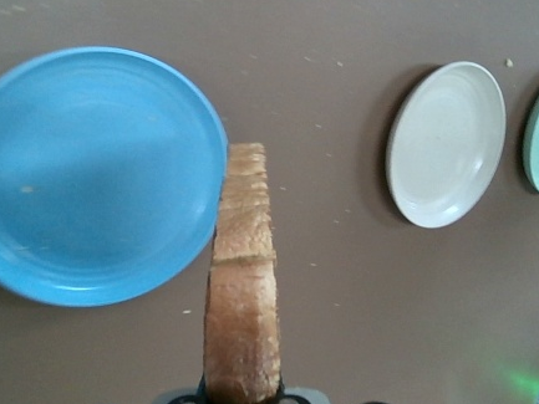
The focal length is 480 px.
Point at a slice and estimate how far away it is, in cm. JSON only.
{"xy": [243, 282], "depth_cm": 12.2}
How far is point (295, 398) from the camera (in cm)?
12.0
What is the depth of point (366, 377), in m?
0.644
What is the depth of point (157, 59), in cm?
37.6
